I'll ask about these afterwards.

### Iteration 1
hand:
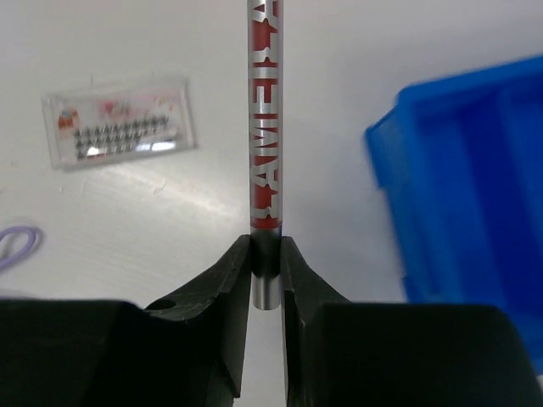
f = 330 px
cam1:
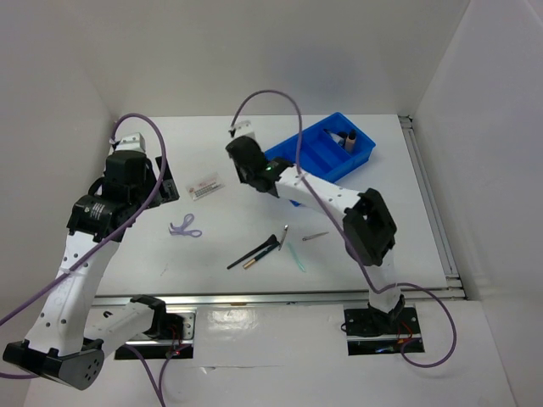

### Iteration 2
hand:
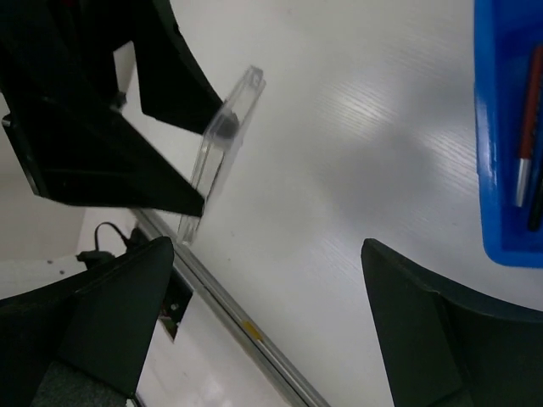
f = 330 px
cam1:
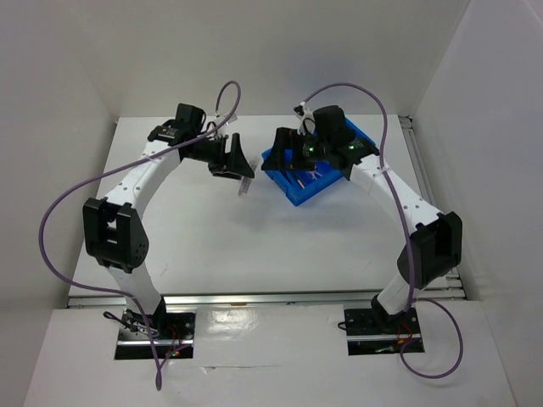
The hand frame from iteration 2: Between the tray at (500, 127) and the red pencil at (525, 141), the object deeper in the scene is the red pencil.
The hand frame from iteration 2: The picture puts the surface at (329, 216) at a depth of 39.4 centimeters.
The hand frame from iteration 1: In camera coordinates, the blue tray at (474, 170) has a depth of 28.9 centimeters.
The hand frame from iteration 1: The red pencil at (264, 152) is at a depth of 13.4 centimeters.
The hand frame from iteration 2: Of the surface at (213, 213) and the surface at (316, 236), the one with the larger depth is the surface at (213, 213).
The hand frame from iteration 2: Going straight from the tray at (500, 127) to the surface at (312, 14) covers 27.1 centimeters.
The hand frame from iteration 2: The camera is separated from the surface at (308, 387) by 42.1 centimeters.
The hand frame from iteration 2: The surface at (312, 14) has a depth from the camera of 39.9 centimeters.
